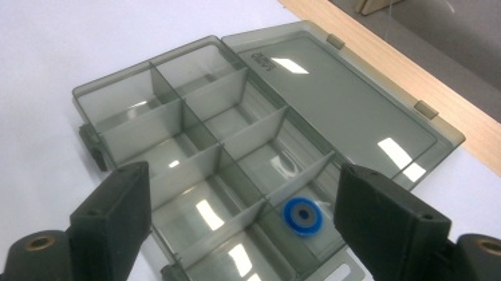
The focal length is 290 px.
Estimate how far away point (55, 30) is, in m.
0.30
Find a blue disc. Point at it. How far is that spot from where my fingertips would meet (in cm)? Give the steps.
Where the fingertips would meet: at (239, 177), depth ≈ 11.2 cm
Blue disc: at (303, 217), depth ≈ 21.0 cm
Forward = object depth − fingertip depth = 21.0 − 11.2 = 9.8 cm
Right of the fingertips ≈ 5.4 cm
Down from the fingertips ≈ 3.5 cm
Distance = √(forward² + right² + down²) = √(9.8² + 5.4² + 3.5²) = 11.7 cm
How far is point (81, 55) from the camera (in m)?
0.29
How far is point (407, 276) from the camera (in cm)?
6.8
